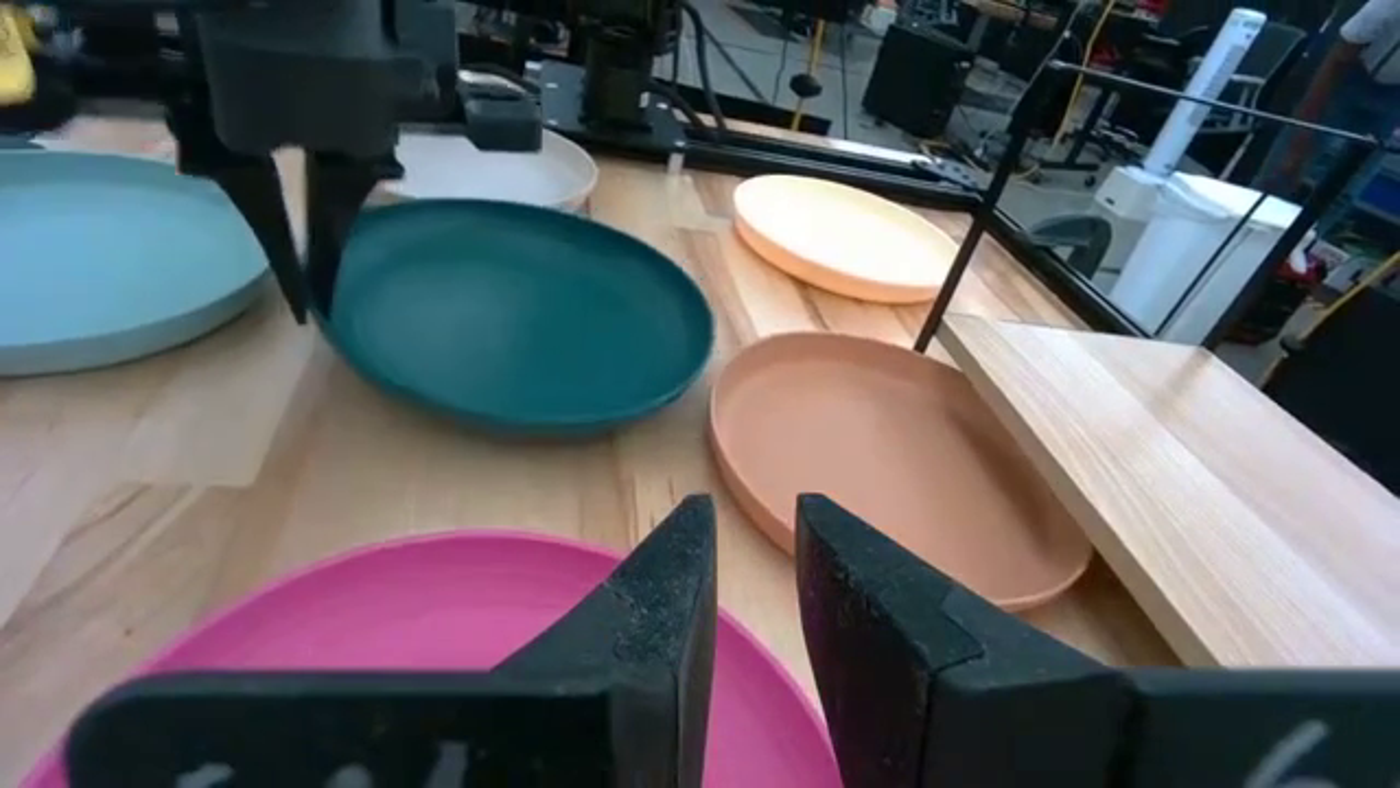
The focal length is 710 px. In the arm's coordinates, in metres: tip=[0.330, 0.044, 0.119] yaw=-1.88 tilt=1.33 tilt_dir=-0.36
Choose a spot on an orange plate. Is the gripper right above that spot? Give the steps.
Orange plate: at (847, 419)
Going straight down, the gripper lands: below the picture
Error right in the picture ≈ 0.099 m
Error up in the picture ≈ 0.226 m
Picture right, in the arm's axes = (cos(yaw), sin(yaw)) = (cos(-1.88), sin(-1.88)) = (-0.304, -0.953)
Picture up, in the arm's axes = (-sin(yaw), cos(yaw)) = (0.953, -0.304)
Move = error right * picture right + error up * picture up = 0.099 * (-0.304, -0.953) + 0.226 * (0.953, -0.304) = (0.185, -0.163) m
Goal = tip + move = (0.330, 0.044) + (0.185, -0.163) = (0.515, -0.119) m
Length of the move = sqrt(0.185^2 + (-0.163)^2) = 0.247 m
Lined up (within 0.02 m)? 0.247 >= 0.02, so no
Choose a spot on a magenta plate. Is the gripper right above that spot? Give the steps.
Magenta plate: at (429, 603)
Going straight down, the gripper lands: below the picture
Error right in the picture ≈ -0.073 m
Error up in the picture ≈ 0.075 m
Picture right, in the arm's axes = (cos(yaw), sin(yaw)) = (cos(-1.88), sin(-1.88)) = (-0.304, -0.953)
Picture up, in the arm's axes = (-sin(yaw), cos(yaw)) = (0.953, -0.304)
Move = error right * picture right + error up * picture up = -0.073 * (-0.304, -0.953) + 0.075 * (0.953, -0.304) = (0.094, 0.047) m
Goal = tip + move = (0.330, 0.044) + (0.094, 0.047) = (0.424, 0.091) m
Length of the move = sqrt(0.094^2 + 0.047^2) = 0.105 m
Lined up (within 0.02 m)? 0.105 >= 0.02, so no
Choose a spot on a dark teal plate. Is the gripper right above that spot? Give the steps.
Dark teal plate: at (517, 316)
Going straight down, the gripper lands: below the picture
Error right in the picture ≈ -0.083 m
Error up in the picture ≈ 0.258 m
Picture right, in the arm's axes = (cos(yaw), sin(yaw)) = (cos(-1.88), sin(-1.88)) = (-0.304, -0.953)
Picture up, in the arm's axes = (-sin(yaw), cos(yaw)) = (0.953, -0.304)
Move = error right * picture right + error up * picture up = -0.083 * (-0.304, -0.953) + 0.258 * (0.953, -0.304) = (0.271, 0.001) m
Goal = tip + move = (0.330, 0.044) + (0.271, 0.001) = (0.601, 0.045) m
Length of the move = sqrt(0.271^2 + 0.001^2) = 0.271 m
Lined up (within 0.02 m)? 0.271 >= 0.02, so no
